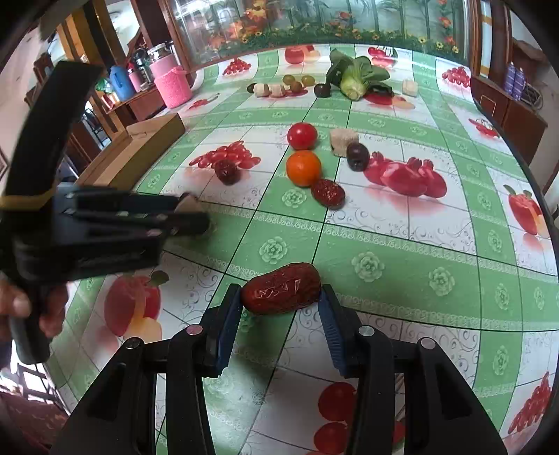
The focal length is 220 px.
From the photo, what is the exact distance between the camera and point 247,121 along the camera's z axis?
10.96 inches

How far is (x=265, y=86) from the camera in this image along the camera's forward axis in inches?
12.59

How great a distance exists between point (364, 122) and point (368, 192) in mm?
129

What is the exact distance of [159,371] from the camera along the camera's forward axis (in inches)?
2.43

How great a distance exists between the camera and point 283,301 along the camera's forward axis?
10.9cm

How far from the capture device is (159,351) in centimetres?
6.6

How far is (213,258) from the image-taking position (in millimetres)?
160

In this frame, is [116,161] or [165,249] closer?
[165,249]

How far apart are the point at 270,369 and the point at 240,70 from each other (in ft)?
2.091

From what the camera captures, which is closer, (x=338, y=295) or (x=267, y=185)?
(x=338, y=295)

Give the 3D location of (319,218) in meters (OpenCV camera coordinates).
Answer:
(0.032, -0.012, 0.163)

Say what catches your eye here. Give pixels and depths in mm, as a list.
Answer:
- wrinkled red date (281, 288): 109 mm

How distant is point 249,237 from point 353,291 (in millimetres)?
86

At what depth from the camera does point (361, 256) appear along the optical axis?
0.456ft

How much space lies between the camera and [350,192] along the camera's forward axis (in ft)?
0.564

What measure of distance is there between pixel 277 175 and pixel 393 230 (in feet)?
0.375

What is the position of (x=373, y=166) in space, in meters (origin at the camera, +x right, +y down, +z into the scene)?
(0.092, -0.065, 0.185)

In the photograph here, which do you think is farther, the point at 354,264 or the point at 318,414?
the point at 354,264
